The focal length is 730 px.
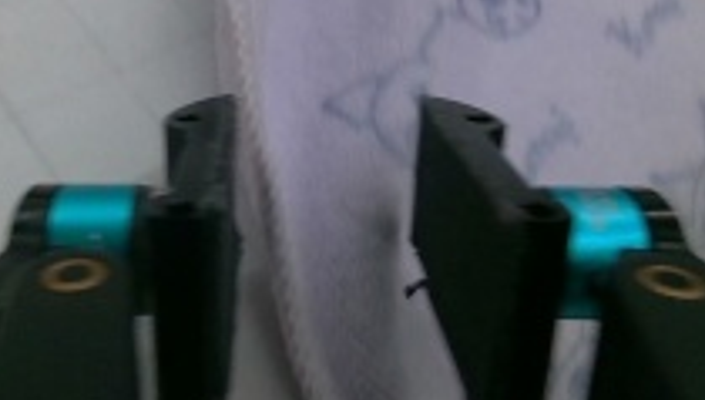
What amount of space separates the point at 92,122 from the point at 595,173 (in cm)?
8.4

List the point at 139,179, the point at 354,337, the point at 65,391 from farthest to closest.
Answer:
the point at 139,179, the point at 354,337, the point at 65,391

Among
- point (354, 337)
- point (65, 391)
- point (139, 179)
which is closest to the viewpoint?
point (65, 391)

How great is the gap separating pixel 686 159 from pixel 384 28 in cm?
5.8

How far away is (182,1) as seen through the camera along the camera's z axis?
0.455 ft

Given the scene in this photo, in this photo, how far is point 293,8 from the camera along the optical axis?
12.0cm

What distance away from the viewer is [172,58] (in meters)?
0.131

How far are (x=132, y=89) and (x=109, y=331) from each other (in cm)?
7.5

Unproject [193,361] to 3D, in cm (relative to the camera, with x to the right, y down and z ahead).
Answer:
(-1.6, 1.6, 7.4)

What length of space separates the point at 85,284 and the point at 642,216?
56 millimetres

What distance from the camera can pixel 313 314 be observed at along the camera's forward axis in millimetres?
97

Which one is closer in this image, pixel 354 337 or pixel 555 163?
pixel 354 337

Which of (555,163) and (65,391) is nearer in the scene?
(65,391)

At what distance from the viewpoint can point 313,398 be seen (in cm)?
9.2

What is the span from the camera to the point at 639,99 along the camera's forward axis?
5.37 inches

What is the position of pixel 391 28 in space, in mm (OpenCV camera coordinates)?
(6, -28, 120)

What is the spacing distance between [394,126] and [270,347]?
0.038 meters

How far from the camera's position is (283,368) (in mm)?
97

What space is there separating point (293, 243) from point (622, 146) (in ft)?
0.209

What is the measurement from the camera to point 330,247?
0.334 feet

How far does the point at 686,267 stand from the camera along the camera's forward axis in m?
0.075

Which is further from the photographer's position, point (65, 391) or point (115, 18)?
point (115, 18)

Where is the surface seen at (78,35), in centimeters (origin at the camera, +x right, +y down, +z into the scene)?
(-5.1, -3.0, 12.7)
